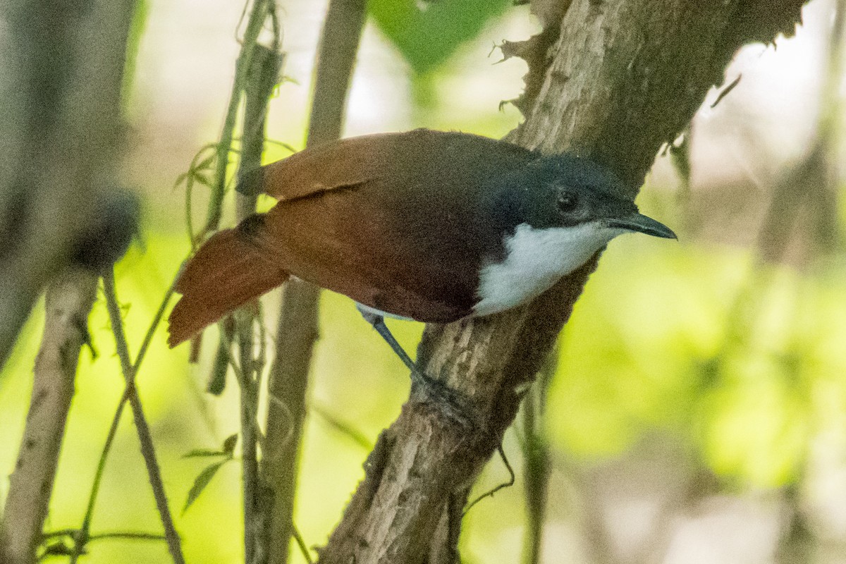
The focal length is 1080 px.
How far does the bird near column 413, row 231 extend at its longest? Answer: about 16.3 cm
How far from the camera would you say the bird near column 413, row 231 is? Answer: about 35.9 cm
